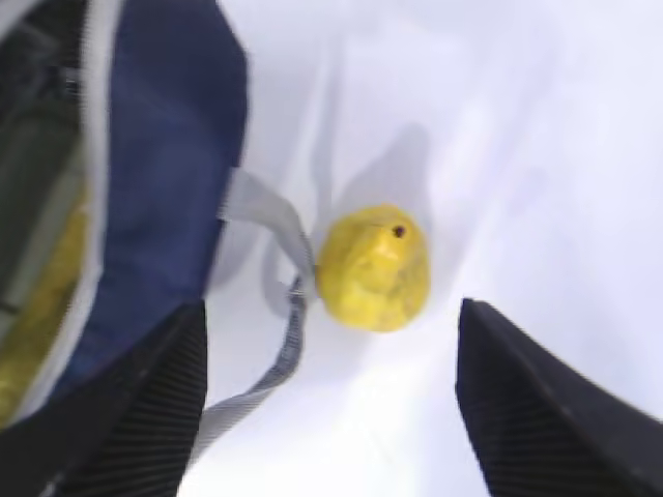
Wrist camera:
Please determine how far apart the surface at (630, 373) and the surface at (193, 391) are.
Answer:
I'd say 25.1 cm.
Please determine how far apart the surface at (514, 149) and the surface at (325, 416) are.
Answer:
I'd say 20.2 cm.
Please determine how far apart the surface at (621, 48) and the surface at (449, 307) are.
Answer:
I'd say 17.6 cm.
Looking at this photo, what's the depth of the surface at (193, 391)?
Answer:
Around 11.0 cm.
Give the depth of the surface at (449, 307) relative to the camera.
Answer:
30.6 cm.
